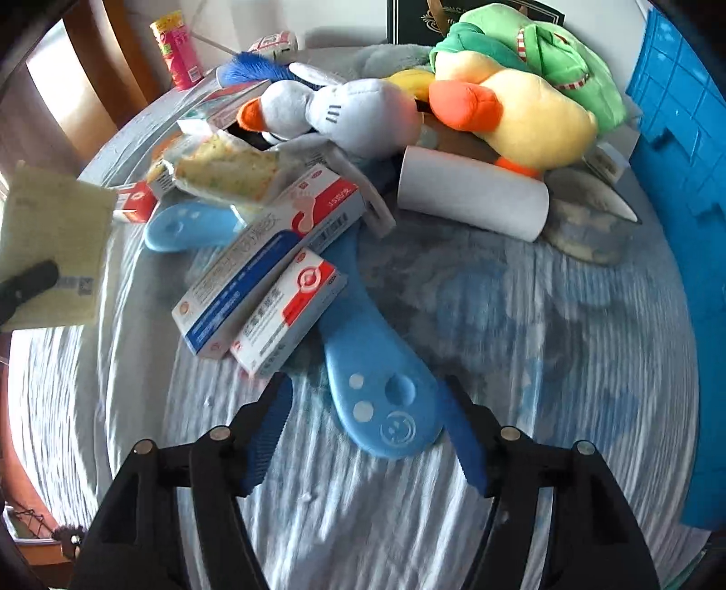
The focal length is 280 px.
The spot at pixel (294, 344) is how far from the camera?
13.4 centimetres or so.
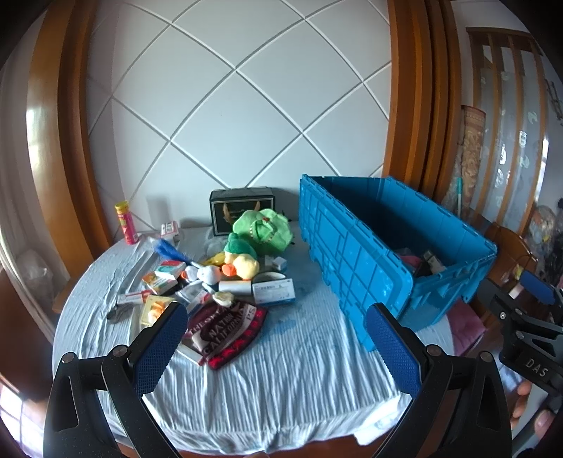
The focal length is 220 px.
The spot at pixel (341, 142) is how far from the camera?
93.0 centimetres or so.
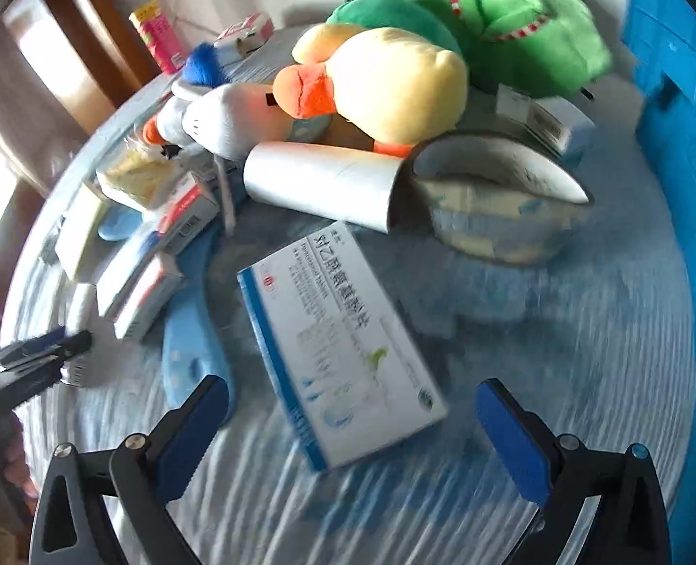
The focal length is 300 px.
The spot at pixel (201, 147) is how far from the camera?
19.6 centimetres or so.
